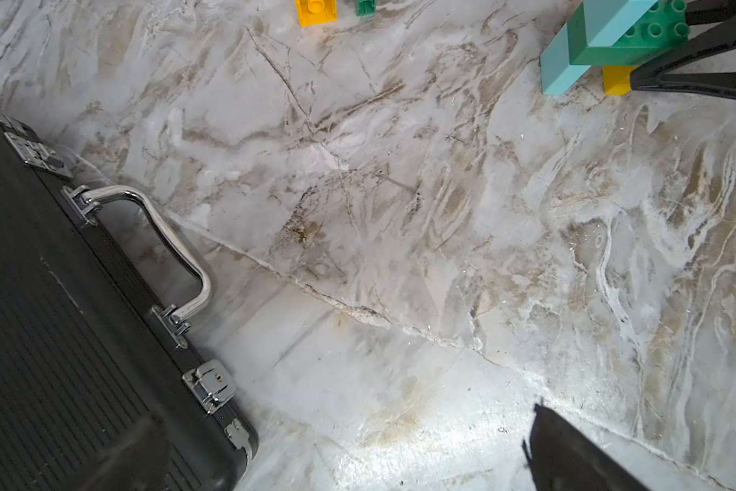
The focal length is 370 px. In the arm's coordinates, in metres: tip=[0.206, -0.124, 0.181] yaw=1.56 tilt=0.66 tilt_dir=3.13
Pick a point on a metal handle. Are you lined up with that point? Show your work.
Metal handle: at (88, 201)
Spot straight below the gripper: (347, 343)
Error right in the image ≈ -0.186 m
Error up in the image ≈ 0.094 m
Image right, in the arm's axes = (cos(yaw), sin(yaw)) = (cos(1.56), sin(1.56)) = (0.011, 1.000)
Image up, in the arm's axes = (-sin(yaw), cos(yaw)) = (-1.000, 0.011)
Move = error right · image right + error up · image up = -0.186 · (0.011, 1.000) + 0.094 · (-1.000, 0.011) = (-0.096, -0.185) m
Goal = tip + move = (0.206, -0.124) + (-0.096, -0.185) = (0.110, -0.309) m
Distance to move = √((-0.096)² + (-0.185)²) = 0.208 m
Lined up (within 0.02 m)? 0.208 ≥ 0.02, so no
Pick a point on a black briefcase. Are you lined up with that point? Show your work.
Black briefcase: at (34, 408)
Spot straight below the gripper: (347, 343)
Error right in the image ≈ -0.174 m
Error up in the image ≈ -0.026 m
Image right, in the arm's axes = (cos(yaw), sin(yaw)) = (cos(1.56), sin(1.56)) = (0.011, 1.000)
Image up, in the arm's axes = (-sin(yaw), cos(yaw)) = (-1.000, 0.011)
Move = error right · image right + error up · image up = -0.174 · (0.011, 1.000) + (-0.026) · (-1.000, 0.011) = (0.024, -0.174) m
Goal = tip + move = (0.206, -0.124) + (0.024, -0.174) = (0.230, -0.298) m
Distance to move = √(0.024² + (-0.174)²) = 0.176 m
Lined up (within 0.02 m)? 0.176 ≥ 0.02, so no
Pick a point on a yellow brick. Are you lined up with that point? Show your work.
Yellow brick: at (616, 74)
Spot straight below the gripper: (347, 343)
Error right in the image ≈ 0.200 m
Error up in the image ≈ 0.184 m
Image right, in the arm's axes = (cos(yaw), sin(yaw)) = (cos(1.56), sin(1.56)) = (0.011, 1.000)
Image up, in the arm's axes = (-sin(yaw), cos(yaw)) = (-1.000, 0.011)
Move = error right · image right + error up · image up = 0.200 · (0.011, 1.000) + 0.184 · (-1.000, 0.011) = (-0.182, 0.202) m
Goal = tip + move = (0.206, -0.124) + (-0.182, 0.202) = (0.024, 0.078) m
Distance to move = √((-0.182)² + 0.202²) = 0.272 m
Lined up (within 0.02 m)? 0.272 ≥ 0.02, so no
